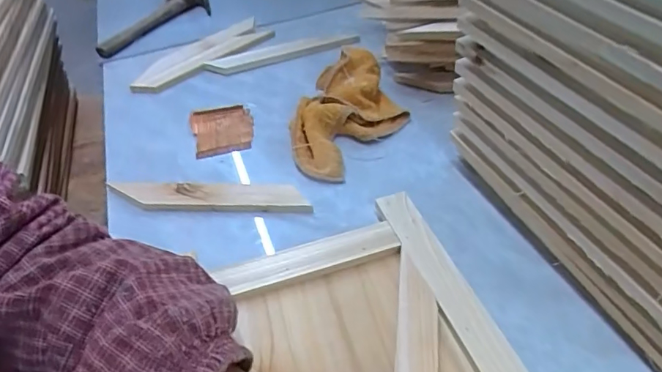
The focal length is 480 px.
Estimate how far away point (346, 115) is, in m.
0.47
